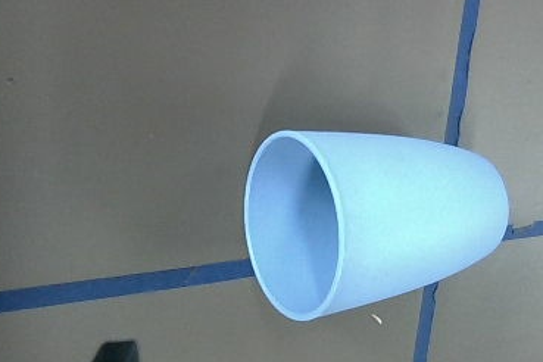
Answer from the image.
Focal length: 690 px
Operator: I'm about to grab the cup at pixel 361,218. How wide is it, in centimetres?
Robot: Best guess: 7.1 centimetres.
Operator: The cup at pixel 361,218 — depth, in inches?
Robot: About 10.4 inches.
